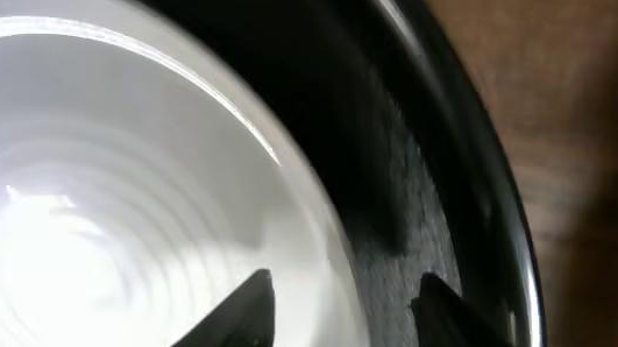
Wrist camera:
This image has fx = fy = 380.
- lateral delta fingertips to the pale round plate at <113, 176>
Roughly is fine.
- Left by 0.07 meters
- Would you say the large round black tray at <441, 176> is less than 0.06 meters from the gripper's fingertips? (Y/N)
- Y
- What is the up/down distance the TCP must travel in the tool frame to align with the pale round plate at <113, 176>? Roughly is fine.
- Up by 0.02 meters
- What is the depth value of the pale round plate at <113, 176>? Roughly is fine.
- 0.11 meters
